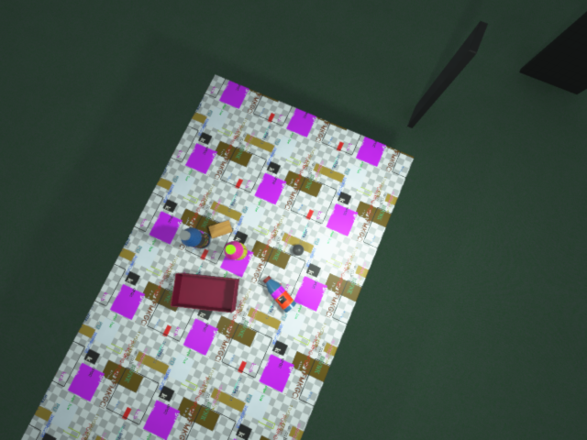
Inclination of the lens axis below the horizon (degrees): 81
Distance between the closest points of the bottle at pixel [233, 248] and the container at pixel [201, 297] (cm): 7
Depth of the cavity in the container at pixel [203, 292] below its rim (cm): 6
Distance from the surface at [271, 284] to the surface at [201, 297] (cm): 27
